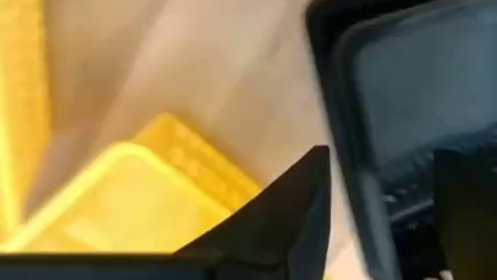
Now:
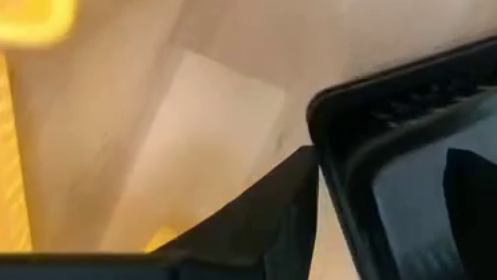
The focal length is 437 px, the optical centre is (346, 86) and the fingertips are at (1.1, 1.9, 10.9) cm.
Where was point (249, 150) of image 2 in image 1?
[245, 54]
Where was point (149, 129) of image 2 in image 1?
[157, 19]
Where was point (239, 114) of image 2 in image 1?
[239, 17]
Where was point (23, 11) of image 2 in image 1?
out of view
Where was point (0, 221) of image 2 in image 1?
[28, 78]
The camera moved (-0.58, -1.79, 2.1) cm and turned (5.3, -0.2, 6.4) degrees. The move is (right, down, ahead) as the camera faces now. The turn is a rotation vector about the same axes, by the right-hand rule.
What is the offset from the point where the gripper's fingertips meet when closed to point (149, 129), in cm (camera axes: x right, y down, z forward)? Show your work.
Same point in image 1: (157, 19)
Lens distortion: small
With the camera's turn undone = (157, 19) rotated by (-5.3, 0.2, -6.4) degrees = (156, 81)
Shift in y = 81 - 129 = -48 px
Pixels from centre = 81 - 86 = -5 px
Depth = (focal length * move down - pixels from centre * move ahead) / shift = (437 * (-1.79) - (-5) * 2.1) / (-48) = (-782.23 - (-10.5)) / (-48) = -771.73 / (-48) = 16.1 cm
Right of the camera = (x - centre x) * depth / focal length = (149 - 346) * 16.1 / 437 = -7.3 cm
Down from the camera = (y - centre y) * depth / focal length = (129 - 86) * 16.1 / 437 = 1.6 cm
Offset = (right, down, depth) - fingertips = (-7.3, 1.6, 16.1) - (1.1, 1.9, 10.9) = (-8.4, -0.3, 5.2) cm
Between the fingers? no
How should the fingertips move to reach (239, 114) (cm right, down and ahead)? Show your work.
Same point in image 1: (239, 17)
Lens distortion: small
With the camera's turn undone = (239, 17) rotated by (-5.3, 0.2, -6.4) degrees = (237, 70)
Shift in y = 70 - 114 = -44 px
Pixels from centre = 70 - 86 = -16 px
Depth = (focal length * move down - pixels from centre * move ahead) / shift = (437 * (-1.79) - (-16) * 2.1) / (-44) = (-782.23 - (-33.6)) / (-44) = -748.63 / (-44) = 17.0 cm
Right of the camera = (x - centre x) * depth / focal length = (239 - 346) * 17.0 / 437 = -4.2 cm
Down from the camera = (y - centre y) * depth / focal length = (114 - 86) * 17.0 / 437 = 1.1 cm
Offset = (right, down, depth) - fingertips = (-4.2, 1.1, 17.0) - (1.1, 1.9, 10.9) = (-5.3, -0.8, 6.1) cm
Between the fingers? no
